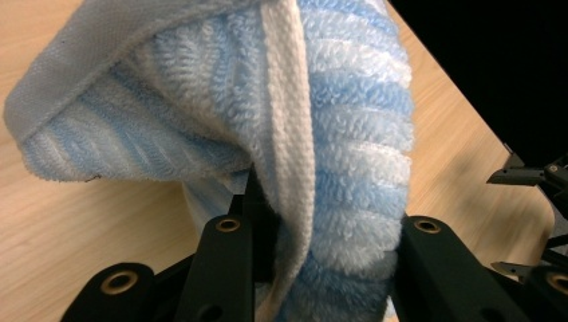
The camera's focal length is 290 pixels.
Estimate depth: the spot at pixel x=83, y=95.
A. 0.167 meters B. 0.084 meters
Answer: B
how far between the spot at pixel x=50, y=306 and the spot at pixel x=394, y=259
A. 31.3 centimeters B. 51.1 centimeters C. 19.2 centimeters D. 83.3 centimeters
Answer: C
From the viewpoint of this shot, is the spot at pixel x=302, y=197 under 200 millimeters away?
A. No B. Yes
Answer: B
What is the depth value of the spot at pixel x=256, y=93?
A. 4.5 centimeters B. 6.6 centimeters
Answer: B
